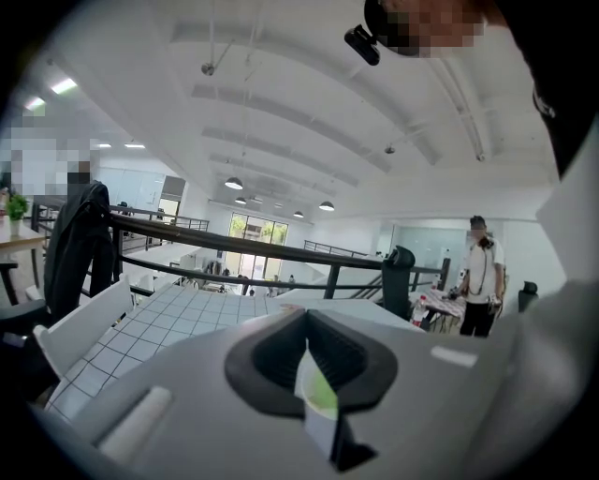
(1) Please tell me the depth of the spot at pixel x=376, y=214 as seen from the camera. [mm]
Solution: That's 3981 millimeters.
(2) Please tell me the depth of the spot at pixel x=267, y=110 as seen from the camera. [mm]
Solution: That's 2261 millimeters.
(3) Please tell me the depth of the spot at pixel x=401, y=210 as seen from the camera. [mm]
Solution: That's 3350 millimeters.
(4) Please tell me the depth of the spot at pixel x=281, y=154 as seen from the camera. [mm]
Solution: That's 3671 millimeters.
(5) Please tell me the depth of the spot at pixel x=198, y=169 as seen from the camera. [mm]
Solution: That's 3650 millimeters.
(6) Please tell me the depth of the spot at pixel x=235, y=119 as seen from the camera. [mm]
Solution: That's 2564 millimeters.
